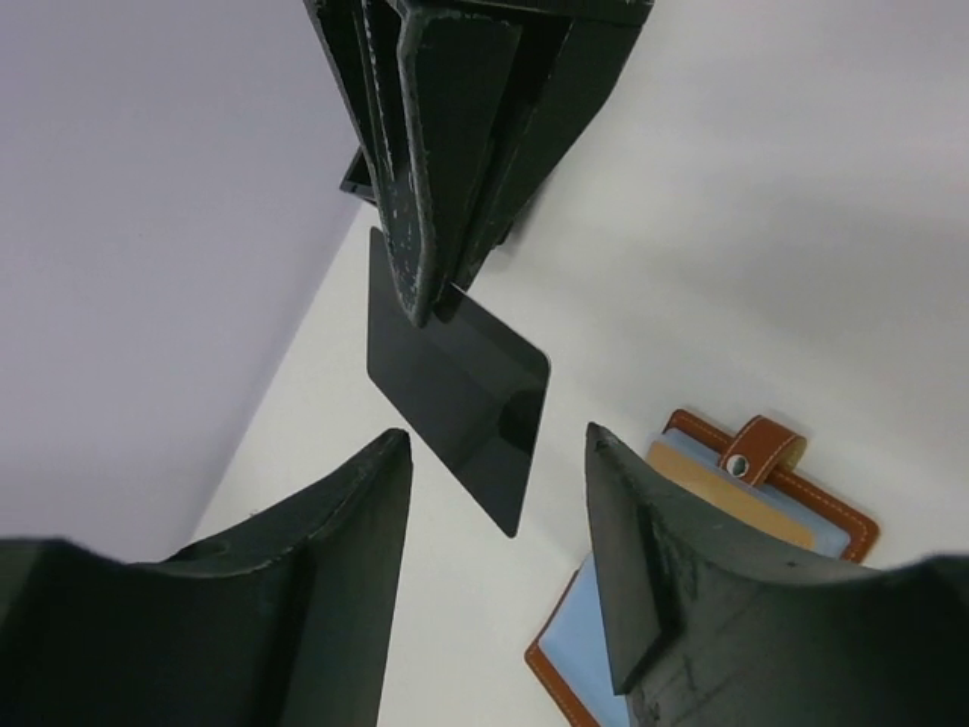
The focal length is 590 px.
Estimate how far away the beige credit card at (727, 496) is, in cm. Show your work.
Physical size ≈ 8.4 cm
Opposite edges: (650, 451), (813, 547)
Size in the image = sqrt((813 - 650)^2 + (547 - 451)^2) = 189 px
Distance from the camera = focal length * physical size / size in the image = 590 * 8.4 / 189 = 26.2 cm
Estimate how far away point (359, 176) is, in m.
0.519
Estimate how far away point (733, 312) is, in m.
0.298
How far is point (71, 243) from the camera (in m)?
0.571
